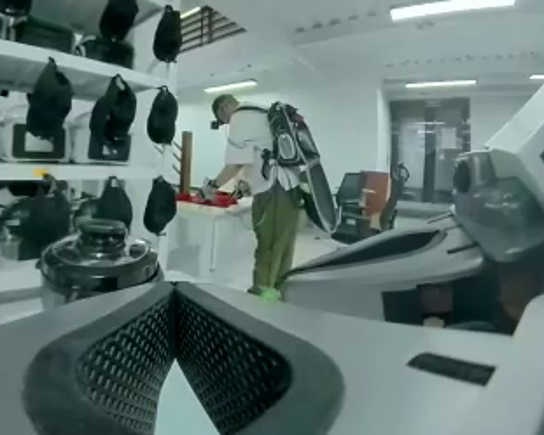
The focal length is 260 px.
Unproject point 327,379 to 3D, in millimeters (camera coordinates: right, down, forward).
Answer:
(15, 39, 65)

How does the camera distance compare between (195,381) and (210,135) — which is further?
(210,135)

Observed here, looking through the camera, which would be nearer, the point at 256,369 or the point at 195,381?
the point at 256,369

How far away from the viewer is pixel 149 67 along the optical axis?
1.11m

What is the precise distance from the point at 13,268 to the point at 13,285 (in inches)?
4.88

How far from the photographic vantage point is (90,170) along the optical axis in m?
0.81

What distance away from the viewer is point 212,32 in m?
3.80

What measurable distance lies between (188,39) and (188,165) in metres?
2.42

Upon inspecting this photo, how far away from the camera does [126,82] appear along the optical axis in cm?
87.7

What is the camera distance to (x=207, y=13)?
12.292 feet

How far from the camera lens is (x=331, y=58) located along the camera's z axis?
401.4cm

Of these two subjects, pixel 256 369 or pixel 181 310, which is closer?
pixel 256 369

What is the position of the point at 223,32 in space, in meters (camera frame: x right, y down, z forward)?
(-0.627, -3.078, 3.727)

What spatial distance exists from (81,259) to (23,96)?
49.76 inches

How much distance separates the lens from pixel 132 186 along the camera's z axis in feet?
4.54

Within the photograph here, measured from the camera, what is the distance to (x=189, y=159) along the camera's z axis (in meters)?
4.36

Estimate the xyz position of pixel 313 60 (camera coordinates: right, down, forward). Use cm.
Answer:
(83.5, -249.2, 401.9)

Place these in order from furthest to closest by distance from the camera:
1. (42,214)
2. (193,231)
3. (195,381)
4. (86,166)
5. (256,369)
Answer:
(193,231) → (86,166) → (42,214) → (195,381) → (256,369)

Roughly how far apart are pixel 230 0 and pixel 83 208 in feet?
8.38

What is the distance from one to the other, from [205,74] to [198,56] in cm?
65.1

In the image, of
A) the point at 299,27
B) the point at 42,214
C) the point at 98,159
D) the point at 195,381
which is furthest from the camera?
the point at 299,27

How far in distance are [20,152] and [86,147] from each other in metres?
0.30

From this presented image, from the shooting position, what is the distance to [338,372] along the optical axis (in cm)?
6.5
